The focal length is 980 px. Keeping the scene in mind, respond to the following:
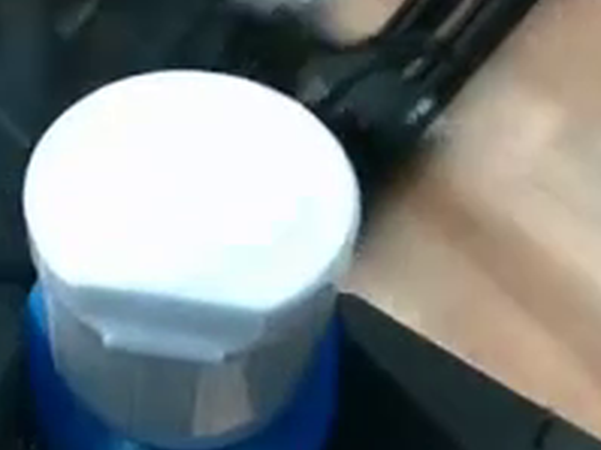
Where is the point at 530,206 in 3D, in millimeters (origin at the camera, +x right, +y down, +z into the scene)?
(107, -10, 514)

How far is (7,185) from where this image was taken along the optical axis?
206mm

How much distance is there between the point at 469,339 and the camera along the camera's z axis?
19.68 inches

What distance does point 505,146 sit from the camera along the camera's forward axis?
0.55m

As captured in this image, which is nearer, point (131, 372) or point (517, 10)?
point (131, 372)

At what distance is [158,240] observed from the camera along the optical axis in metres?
0.08

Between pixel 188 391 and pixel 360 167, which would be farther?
pixel 360 167

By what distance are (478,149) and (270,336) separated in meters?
0.49

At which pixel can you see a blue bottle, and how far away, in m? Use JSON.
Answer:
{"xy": [176, 409], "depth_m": 0.082}

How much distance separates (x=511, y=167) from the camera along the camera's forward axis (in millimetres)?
535

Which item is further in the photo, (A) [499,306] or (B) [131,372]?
(A) [499,306]

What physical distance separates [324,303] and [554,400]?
394 millimetres

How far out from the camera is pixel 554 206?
505mm

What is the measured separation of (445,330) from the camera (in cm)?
51.3

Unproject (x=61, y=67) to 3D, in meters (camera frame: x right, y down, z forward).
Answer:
(-0.064, -0.043, 0.258)

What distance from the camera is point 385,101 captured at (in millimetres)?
574
